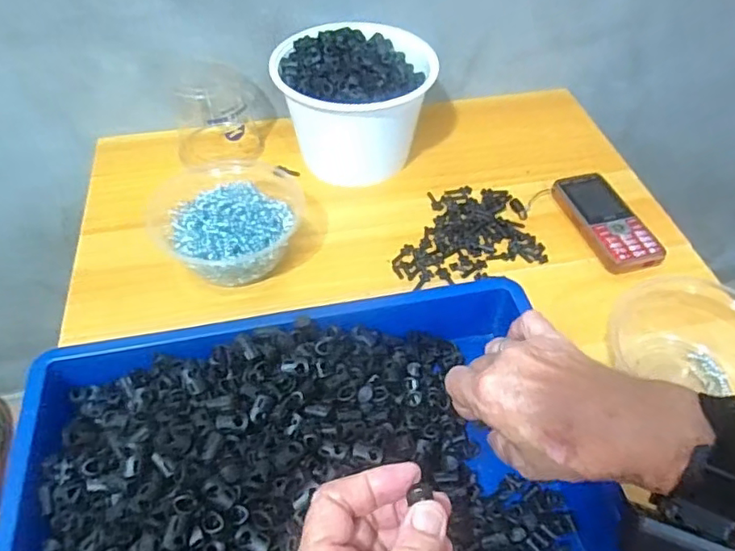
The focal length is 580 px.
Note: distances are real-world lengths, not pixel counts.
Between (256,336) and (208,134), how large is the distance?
0.344 metres

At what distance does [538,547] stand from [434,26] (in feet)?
1.780

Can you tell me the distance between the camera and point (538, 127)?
2.319 ft

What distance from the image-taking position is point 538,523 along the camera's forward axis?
385mm

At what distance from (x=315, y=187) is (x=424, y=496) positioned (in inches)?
15.96

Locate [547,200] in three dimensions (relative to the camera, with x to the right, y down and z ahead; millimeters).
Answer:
(191, -80, 613)

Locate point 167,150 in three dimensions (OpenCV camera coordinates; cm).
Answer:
(-23.0, -14.4, 66.9)

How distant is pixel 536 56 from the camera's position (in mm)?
725

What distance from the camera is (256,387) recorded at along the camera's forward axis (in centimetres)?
39.1

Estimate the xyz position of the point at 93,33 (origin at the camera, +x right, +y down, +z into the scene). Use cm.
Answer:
(-28.6, -25.3, 60.8)

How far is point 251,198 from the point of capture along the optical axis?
1.773 ft

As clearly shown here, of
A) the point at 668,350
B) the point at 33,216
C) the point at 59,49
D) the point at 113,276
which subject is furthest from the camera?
the point at 33,216

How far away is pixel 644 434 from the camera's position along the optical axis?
0.992 feet

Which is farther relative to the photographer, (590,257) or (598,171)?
(598,171)

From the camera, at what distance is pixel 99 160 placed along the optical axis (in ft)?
2.173

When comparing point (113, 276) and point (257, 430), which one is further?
point (113, 276)

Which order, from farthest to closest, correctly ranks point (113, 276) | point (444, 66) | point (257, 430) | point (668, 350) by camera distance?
point (444, 66) > point (113, 276) > point (668, 350) > point (257, 430)

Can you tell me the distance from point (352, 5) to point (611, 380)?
1.581 ft

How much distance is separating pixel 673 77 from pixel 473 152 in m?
0.351

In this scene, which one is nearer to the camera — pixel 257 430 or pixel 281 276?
pixel 257 430

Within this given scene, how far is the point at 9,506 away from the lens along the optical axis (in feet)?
1.135

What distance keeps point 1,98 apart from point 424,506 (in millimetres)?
624

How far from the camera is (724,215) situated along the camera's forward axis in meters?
1.022
